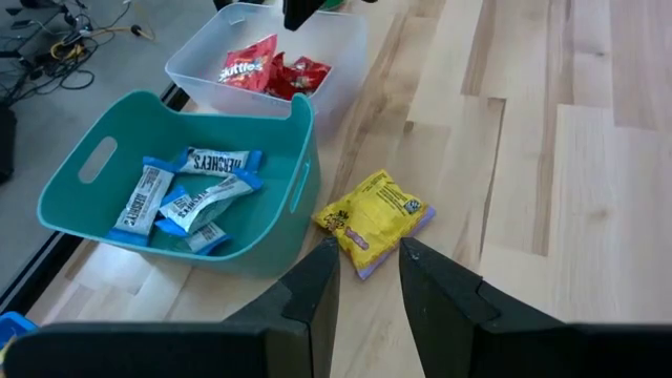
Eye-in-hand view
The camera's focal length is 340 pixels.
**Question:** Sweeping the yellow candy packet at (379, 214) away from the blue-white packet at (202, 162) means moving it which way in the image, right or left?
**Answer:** Right

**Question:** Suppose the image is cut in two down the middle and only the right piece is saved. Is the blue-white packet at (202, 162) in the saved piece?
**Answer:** No

